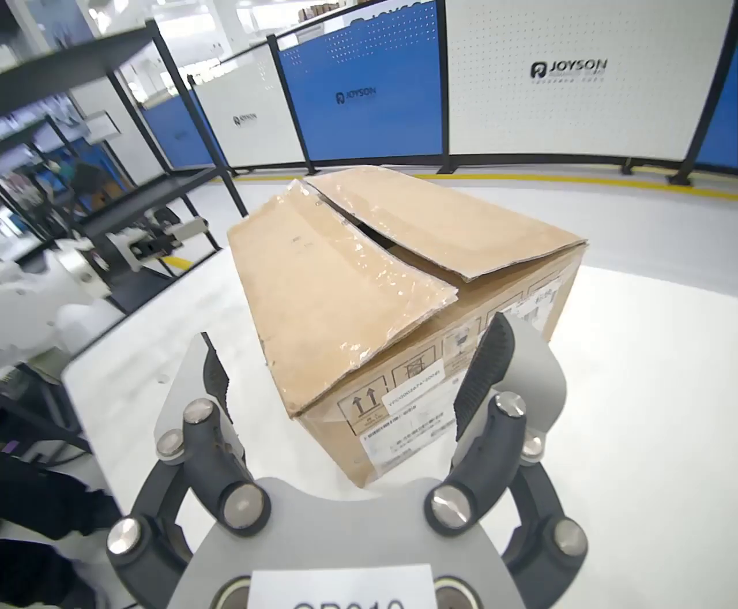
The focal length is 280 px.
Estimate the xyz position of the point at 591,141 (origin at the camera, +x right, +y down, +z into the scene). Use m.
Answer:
(1.523, -1.102, 1.671)

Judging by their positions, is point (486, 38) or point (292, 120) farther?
point (292, 120)

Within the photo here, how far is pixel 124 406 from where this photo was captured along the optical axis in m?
0.411

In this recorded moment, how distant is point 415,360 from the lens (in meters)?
0.183

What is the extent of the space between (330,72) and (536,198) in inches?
75.55

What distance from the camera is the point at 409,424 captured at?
0.766ft

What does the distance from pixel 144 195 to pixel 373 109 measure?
2126 mm

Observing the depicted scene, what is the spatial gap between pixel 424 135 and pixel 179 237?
2.402 metres

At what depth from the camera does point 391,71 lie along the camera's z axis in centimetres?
199.0

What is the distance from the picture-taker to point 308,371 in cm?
16.9

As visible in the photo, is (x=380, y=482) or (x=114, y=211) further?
(x=114, y=211)

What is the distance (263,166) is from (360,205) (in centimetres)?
364.0

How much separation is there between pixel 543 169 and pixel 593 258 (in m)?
1.045

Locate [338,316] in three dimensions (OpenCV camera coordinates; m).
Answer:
(-0.013, 0.006, 0.188)

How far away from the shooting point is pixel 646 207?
1.408m

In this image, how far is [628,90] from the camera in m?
1.394

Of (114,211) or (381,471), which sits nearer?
(381,471)

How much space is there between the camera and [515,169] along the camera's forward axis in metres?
2.006

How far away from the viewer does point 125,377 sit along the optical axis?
1.493ft

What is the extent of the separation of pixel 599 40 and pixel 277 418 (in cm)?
237.7

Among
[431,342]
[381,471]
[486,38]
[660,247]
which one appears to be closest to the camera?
[431,342]

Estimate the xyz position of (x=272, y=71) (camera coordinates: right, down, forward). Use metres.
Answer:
(-0.770, -2.178, 2.417)

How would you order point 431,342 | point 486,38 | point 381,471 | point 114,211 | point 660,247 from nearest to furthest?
1. point 431,342
2. point 381,471
3. point 114,211
4. point 660,247
5. point 486,38
